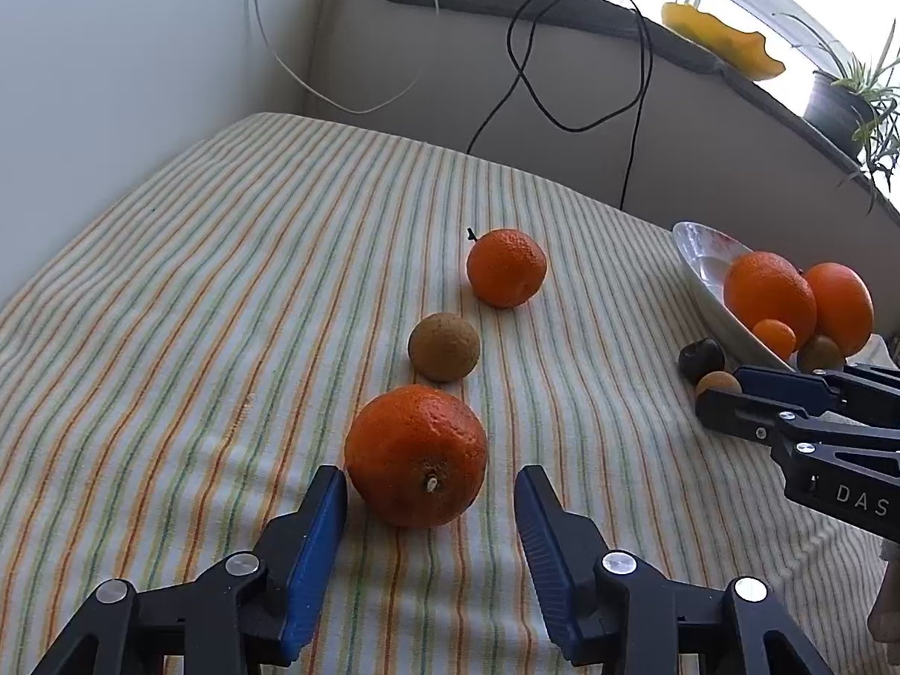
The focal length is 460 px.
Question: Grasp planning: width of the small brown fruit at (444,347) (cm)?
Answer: Probably around 2.6 centimetres.

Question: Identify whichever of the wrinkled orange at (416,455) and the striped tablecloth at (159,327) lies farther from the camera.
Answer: The farther one is the striped tablecloth.

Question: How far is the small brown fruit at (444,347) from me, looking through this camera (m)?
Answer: 0.156 metres, roughly.

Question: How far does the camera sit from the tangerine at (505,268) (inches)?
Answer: Estimated at 7.7 inches.

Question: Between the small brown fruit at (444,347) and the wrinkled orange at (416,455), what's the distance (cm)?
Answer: Close to 5.7 centimetres.

